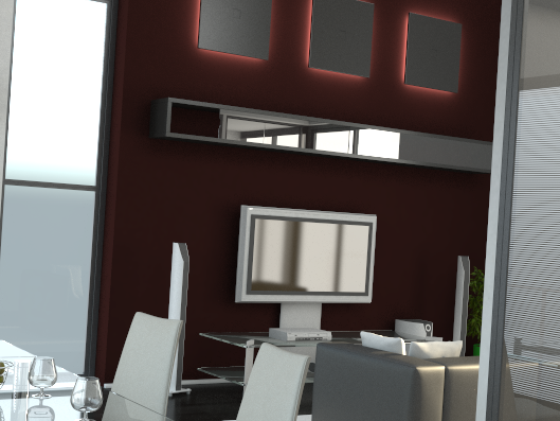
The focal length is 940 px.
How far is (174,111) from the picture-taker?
760 cm

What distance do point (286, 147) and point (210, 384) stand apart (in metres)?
2.06

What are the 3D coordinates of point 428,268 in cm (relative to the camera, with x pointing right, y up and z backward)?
(144, -57, -916)

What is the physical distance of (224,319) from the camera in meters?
7.91

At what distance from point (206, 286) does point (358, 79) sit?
2.41 meters

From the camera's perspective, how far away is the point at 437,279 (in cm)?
923

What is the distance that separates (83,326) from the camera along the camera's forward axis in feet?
24.4

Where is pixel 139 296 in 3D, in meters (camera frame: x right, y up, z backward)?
(-1.12, -0.68, -7.47)

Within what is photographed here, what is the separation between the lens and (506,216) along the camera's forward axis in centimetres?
355

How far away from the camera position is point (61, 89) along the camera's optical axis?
7.30 metres

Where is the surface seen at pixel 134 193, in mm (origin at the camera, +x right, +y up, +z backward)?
(-1150, 134, -7426)

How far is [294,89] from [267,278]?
1.68 meters

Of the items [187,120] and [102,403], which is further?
[187,120]

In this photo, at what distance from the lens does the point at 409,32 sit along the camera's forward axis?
29.1 feet

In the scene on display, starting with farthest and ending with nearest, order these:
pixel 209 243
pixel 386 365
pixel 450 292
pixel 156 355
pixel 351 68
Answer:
pixel 450 292 → pixel 351 68 → pixel 209 243 → pixel 386 365 → pixel 156 355

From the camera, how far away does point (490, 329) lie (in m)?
3.58

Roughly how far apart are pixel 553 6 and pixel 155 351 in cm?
202

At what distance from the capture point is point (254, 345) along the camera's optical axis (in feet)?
23.5

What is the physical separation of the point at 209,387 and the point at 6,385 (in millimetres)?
4363

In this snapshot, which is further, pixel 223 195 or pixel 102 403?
pixel 223 195

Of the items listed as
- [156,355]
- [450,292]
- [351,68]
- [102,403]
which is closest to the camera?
[102,403]

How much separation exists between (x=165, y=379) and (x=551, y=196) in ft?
5.33

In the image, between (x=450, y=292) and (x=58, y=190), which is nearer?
(x=58, y=190)
